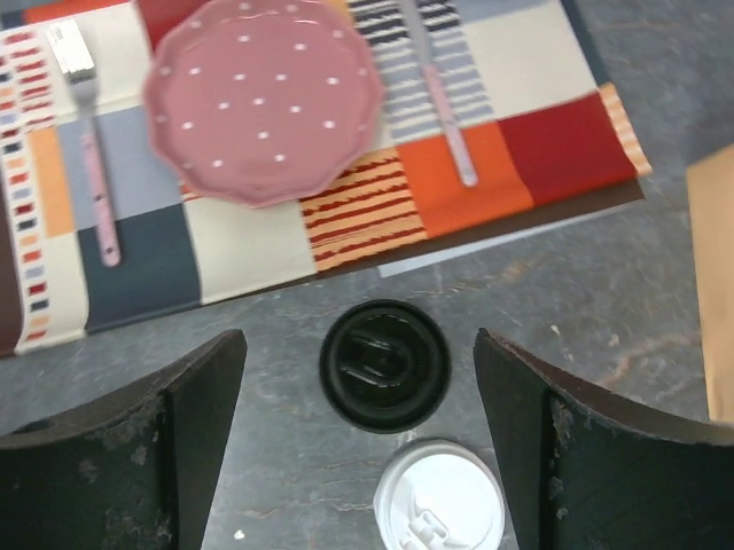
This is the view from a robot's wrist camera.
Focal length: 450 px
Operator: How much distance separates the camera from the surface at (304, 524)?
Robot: About 13.0 inches
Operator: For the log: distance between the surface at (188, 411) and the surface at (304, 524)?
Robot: About 10.9 inches
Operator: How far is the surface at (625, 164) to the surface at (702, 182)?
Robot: About 2.4 inches
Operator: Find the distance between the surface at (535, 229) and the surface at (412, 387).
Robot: About 7.1 inches
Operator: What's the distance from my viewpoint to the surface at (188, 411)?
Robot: About 3.9 inches
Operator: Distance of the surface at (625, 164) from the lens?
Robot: About 14.7 inches
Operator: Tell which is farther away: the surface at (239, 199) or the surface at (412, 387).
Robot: The surface at (239, 199)
